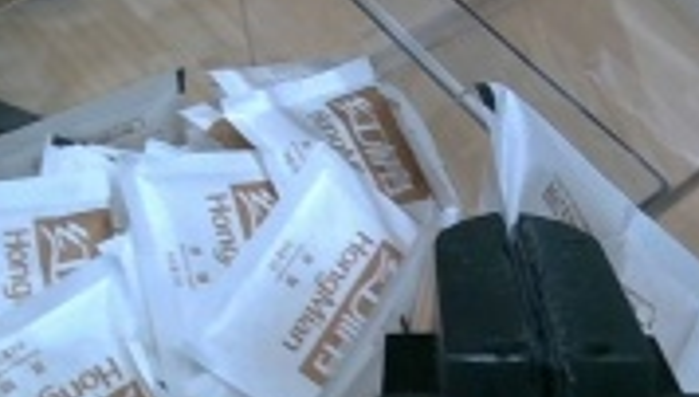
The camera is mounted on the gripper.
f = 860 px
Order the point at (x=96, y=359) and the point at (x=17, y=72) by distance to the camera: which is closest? point at (x=96, y=359)
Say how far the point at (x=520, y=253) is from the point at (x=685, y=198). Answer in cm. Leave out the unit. 8.2
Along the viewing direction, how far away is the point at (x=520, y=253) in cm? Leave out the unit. 11.2
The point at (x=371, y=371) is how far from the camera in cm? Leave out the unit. 19.5
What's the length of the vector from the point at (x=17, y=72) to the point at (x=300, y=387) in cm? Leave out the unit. 11.9
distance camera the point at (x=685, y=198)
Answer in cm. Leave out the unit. 17.8
